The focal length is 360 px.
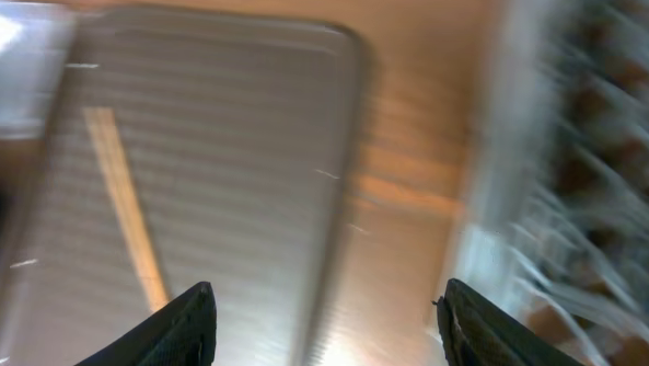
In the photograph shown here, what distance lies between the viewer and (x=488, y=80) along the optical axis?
0.278 meters

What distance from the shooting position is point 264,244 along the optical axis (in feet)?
0.953

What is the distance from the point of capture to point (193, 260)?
299 mm

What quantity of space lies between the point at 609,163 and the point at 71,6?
495mm

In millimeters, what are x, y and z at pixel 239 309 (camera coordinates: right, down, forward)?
(-69, 103, 288)

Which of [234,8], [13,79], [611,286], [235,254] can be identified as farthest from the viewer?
[13,79]

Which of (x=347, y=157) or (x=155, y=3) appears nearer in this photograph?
(x=347, y=157)

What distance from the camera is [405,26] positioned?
0.295m

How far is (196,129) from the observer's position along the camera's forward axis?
1.028ft

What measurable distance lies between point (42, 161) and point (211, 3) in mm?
221

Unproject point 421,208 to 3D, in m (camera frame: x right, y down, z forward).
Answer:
(0.075, 0.020, 0.275)

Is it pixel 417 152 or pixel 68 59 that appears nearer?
pixel 417 152

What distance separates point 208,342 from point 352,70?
24.6 cm

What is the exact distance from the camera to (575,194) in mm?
246

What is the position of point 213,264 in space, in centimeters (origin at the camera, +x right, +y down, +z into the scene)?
(-9.2, 6.8, 29.6)

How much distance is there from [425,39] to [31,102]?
14.85 inches

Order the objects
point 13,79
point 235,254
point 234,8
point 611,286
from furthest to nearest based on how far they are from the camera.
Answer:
1. point 13,79
2. point 234,8
3. point 235,254
4. point 611,286

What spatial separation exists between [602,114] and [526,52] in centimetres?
6.8

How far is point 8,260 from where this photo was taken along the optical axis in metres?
0.325

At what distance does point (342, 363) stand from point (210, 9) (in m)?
0.324

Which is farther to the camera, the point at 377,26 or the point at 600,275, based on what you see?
the point at 377,26

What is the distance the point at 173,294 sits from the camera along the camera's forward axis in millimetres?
299

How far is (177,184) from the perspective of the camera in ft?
1.017
